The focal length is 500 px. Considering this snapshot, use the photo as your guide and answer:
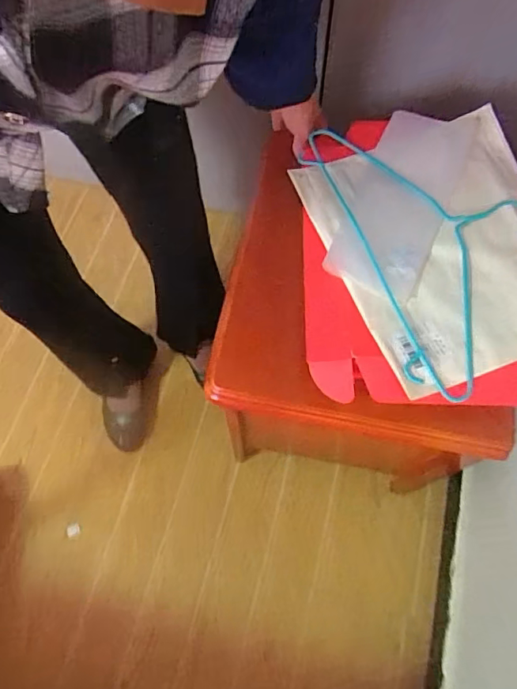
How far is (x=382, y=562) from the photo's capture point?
0.959m

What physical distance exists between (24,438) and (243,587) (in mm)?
538

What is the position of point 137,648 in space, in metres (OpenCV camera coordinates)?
(-0.212, 0.535, 0.882)

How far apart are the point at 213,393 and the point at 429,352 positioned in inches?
10.24

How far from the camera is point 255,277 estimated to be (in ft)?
2.208

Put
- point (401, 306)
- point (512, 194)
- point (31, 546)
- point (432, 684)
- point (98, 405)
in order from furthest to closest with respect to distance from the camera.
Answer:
point (98, 405)
point (31, 546)
point (432, 684)
point (512, 194)
point (401, 306)

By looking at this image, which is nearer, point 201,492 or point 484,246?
point 484,246

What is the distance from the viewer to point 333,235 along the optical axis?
24.03 inches

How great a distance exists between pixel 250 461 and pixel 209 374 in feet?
1.486

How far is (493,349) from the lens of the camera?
575 mm

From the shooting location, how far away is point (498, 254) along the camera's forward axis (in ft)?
2.007

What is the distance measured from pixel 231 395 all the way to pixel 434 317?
0.257m

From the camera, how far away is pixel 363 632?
0.915 metres

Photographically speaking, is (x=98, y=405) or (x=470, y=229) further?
(x=98, y=405)

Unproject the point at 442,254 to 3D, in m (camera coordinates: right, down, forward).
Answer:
(0.224, -0.109, 0.612)

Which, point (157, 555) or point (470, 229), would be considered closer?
point (470, 229)

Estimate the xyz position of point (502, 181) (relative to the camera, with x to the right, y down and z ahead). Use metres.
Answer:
(0.322, -0.215, 0.662)

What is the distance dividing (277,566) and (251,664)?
6.55 inches

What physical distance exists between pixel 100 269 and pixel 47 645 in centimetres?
79.0

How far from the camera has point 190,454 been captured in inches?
40.35

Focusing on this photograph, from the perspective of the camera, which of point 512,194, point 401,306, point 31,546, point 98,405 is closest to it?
point 401,306

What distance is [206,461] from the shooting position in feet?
3.349

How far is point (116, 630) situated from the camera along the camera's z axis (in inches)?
35.43
